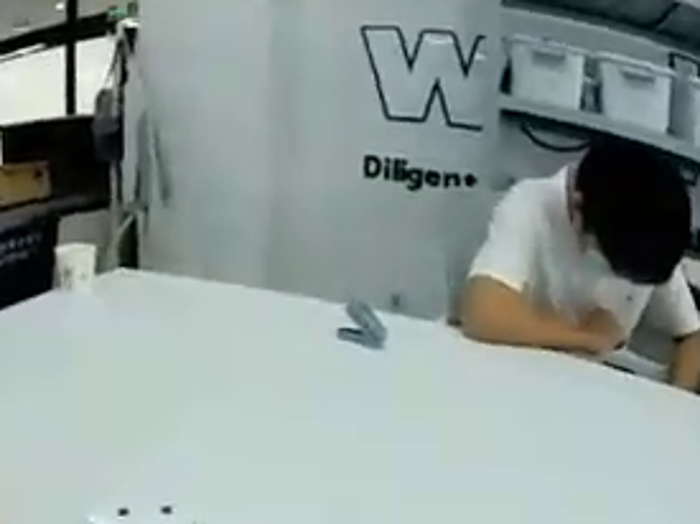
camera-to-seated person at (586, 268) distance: 93 cm
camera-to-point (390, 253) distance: 261 cm
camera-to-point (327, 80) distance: 253 cm
